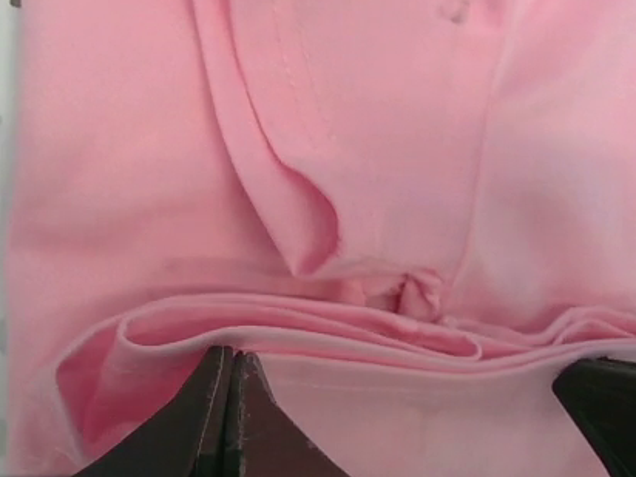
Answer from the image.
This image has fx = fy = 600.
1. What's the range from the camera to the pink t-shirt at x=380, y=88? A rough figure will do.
18 cm
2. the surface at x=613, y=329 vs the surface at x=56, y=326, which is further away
the surface at x=613, y=329
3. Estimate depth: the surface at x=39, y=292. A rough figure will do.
15 cm
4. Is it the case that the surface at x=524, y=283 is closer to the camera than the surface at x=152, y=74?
no
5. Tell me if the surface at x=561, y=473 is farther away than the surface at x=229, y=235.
yes
